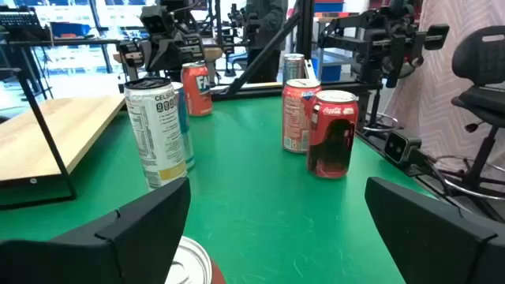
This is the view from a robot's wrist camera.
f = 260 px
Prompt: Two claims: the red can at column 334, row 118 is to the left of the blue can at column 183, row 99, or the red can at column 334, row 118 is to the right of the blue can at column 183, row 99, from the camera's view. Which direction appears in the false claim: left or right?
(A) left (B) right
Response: (A)

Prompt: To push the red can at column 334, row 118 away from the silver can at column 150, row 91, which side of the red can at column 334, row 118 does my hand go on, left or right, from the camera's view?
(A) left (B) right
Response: (A)

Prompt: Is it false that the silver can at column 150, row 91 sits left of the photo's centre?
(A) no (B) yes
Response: (A)

